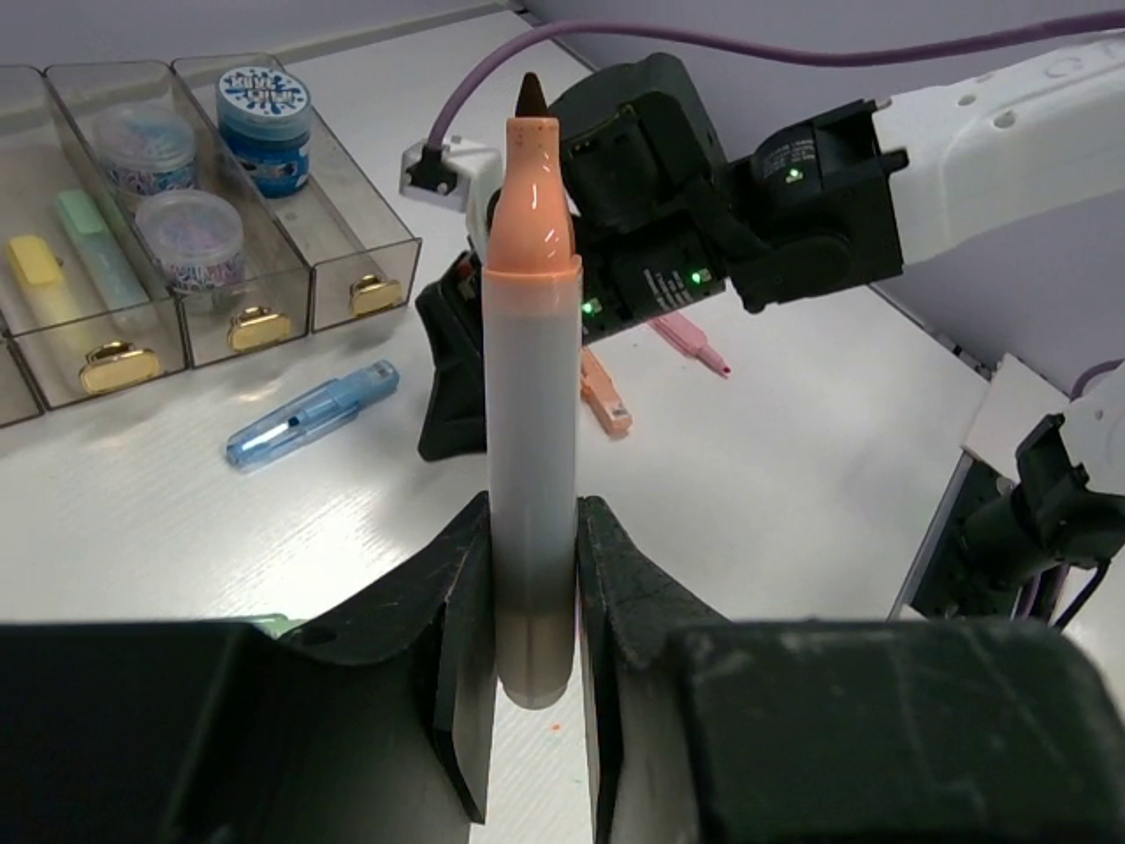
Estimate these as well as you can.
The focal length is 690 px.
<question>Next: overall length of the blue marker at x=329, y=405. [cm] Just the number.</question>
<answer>11.7</answer>
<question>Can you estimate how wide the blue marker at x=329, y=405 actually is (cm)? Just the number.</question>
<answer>2.9</answer>
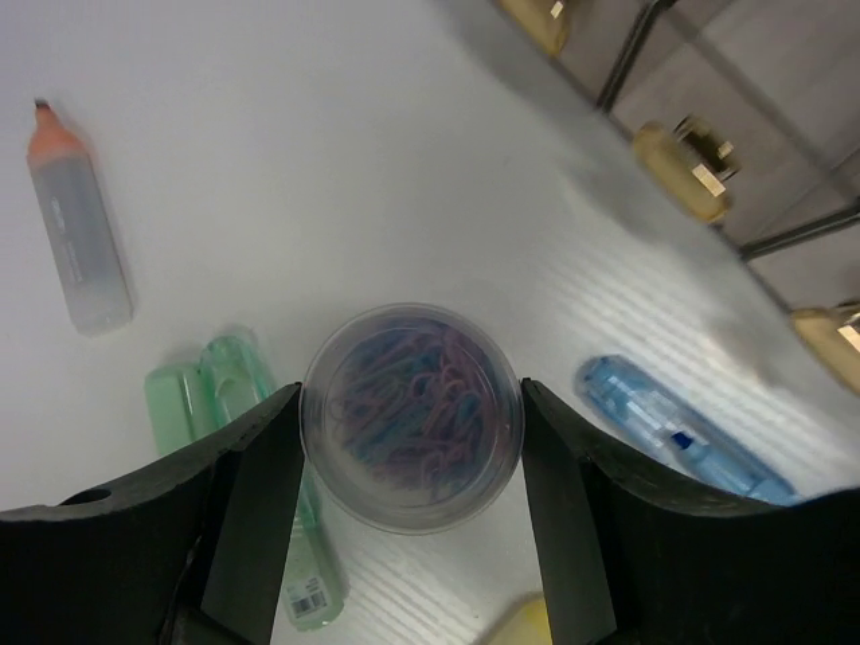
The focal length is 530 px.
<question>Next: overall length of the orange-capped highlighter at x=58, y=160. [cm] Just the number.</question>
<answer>10.5</answer>
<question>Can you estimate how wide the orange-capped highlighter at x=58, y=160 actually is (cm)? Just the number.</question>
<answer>2.6</answer>
